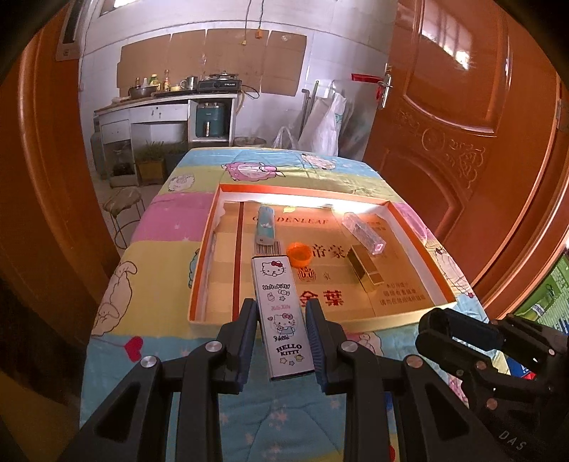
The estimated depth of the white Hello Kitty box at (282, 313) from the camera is 118 mm.
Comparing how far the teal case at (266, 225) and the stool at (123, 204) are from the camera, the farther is the stool.
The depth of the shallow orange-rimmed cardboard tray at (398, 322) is 196 mm.
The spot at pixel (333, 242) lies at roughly 291 mm from the camera.
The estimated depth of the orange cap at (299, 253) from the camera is 250 mm.
